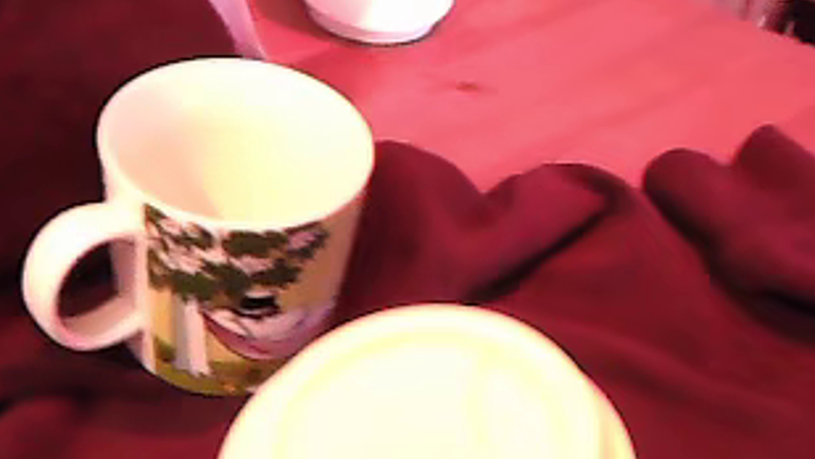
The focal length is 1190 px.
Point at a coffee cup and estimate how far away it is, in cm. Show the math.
Pixel: (233, 159)
Opposite edges: (150, 367), (257, 61)
Span in pixels = sqrt((257 - 150)^2 + (367 - 61)^2) = 324 px
Physical span ≈ 10.4 cm
Distance from the camera = focal length * physical span / span in pixels = 1190 * 10.4 / 324 = 38.2 cm
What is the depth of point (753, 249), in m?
0.440
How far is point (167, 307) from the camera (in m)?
0.357
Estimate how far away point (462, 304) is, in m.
0.415
